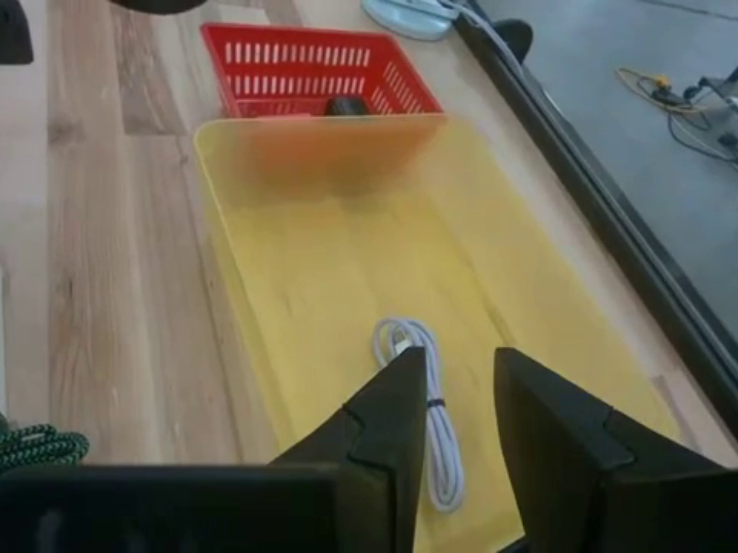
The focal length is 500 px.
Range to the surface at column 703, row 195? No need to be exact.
2.20 metres or so.
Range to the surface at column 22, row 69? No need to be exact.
0.37 metres or so.
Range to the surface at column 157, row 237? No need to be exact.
0.32 metres or so.
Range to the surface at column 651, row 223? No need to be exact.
1.98 metres or so.
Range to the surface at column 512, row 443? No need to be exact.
0.09 metres or so.
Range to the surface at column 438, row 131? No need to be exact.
0.36 metres or so.
